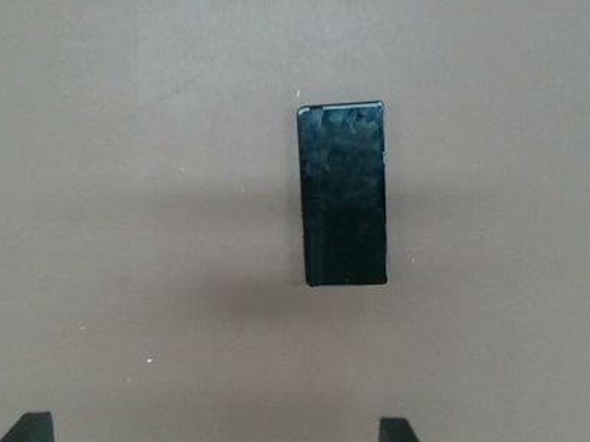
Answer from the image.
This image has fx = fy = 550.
range to the spot at pixel <356, 83> ... 465 mm.
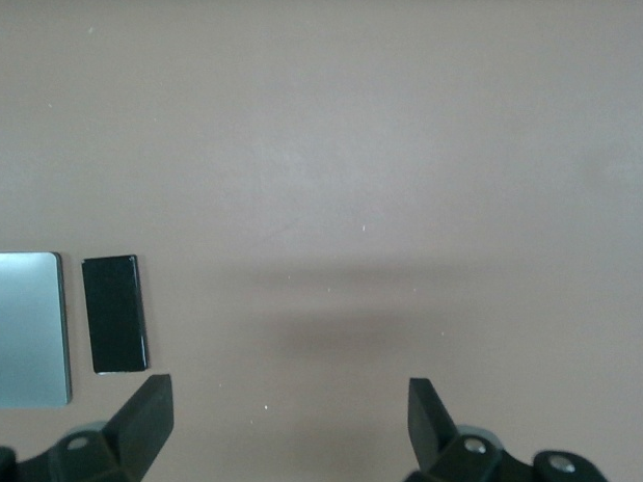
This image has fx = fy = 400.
range to the spot at pixel <624, 38> ... 504 mm.
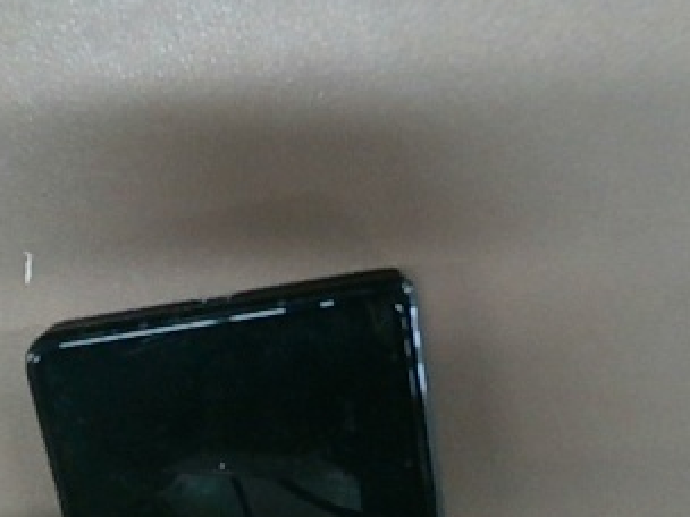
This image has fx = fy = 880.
range to the spot at pixel <91, 150> ... 156 mm.
